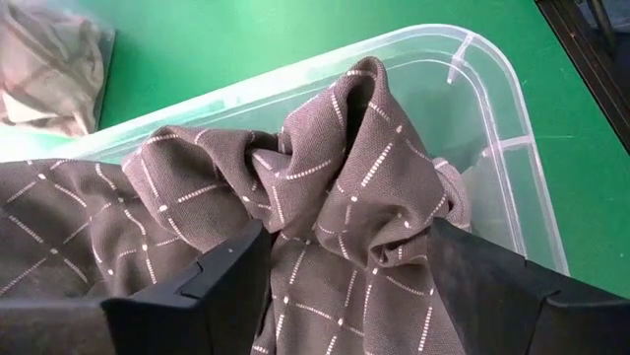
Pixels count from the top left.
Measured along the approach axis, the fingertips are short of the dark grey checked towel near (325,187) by 3.3 centimetres.
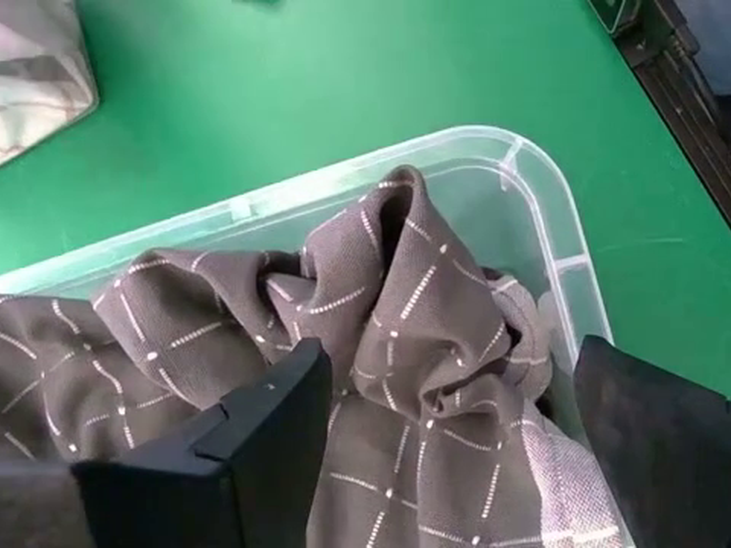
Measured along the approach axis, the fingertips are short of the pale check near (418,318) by 4.6 centimetres.
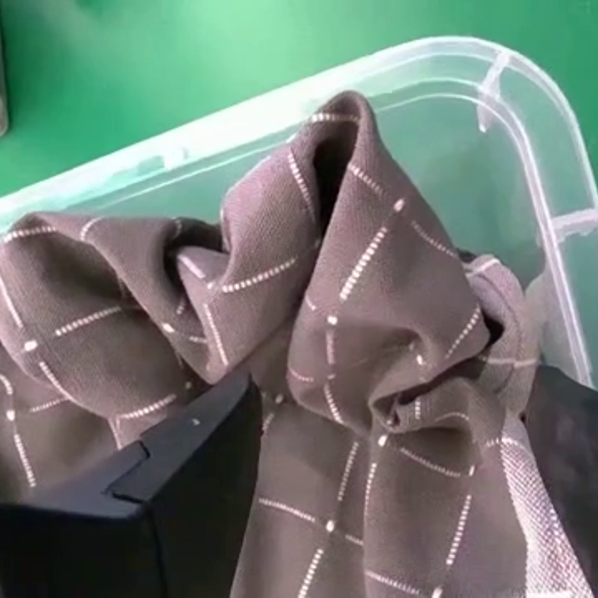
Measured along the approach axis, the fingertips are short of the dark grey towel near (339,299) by 2.5 centimetres.
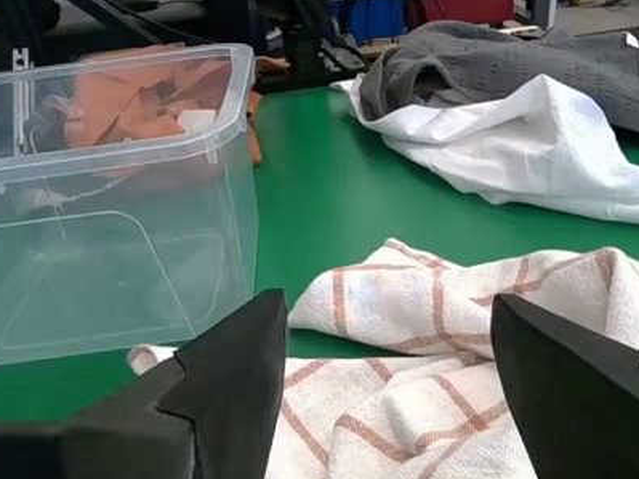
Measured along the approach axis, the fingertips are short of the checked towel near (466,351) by 15.1 centimetres.
